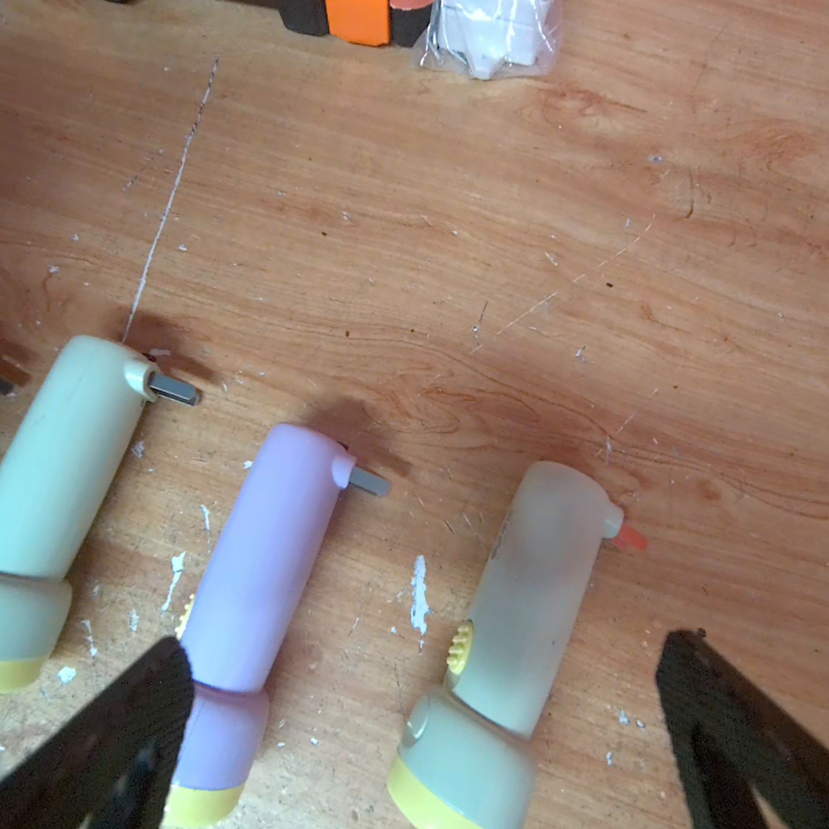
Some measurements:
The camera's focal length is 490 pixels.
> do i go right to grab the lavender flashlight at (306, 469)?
no
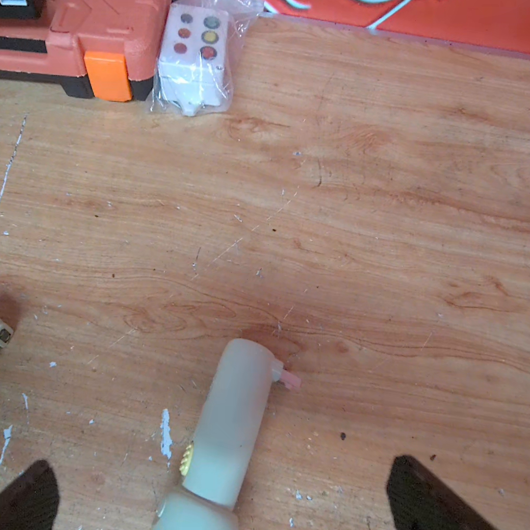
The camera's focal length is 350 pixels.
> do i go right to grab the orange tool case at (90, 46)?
no
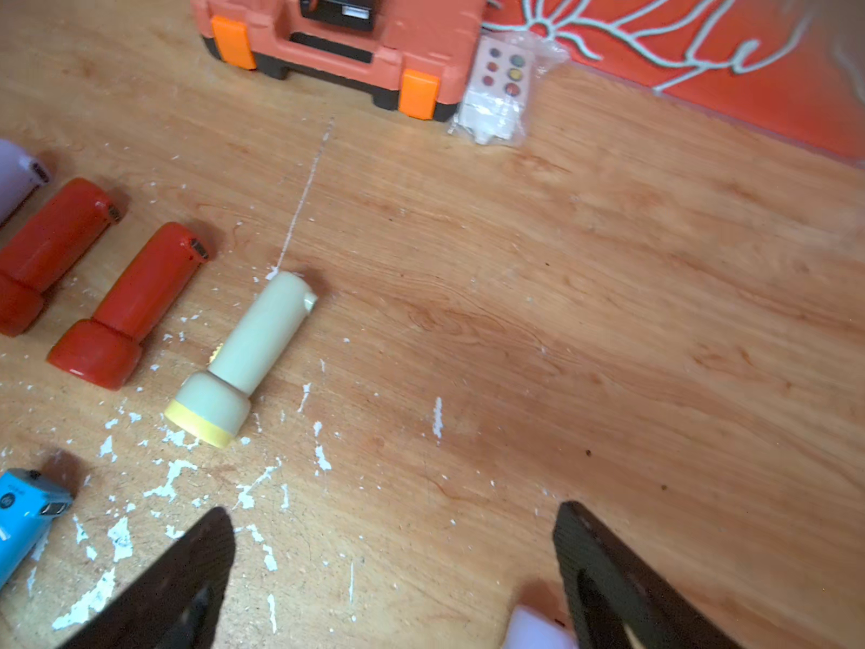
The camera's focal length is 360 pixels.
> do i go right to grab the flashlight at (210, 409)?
no
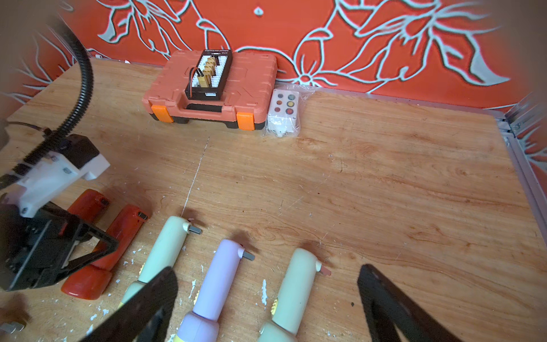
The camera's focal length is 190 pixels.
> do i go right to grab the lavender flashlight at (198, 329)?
no
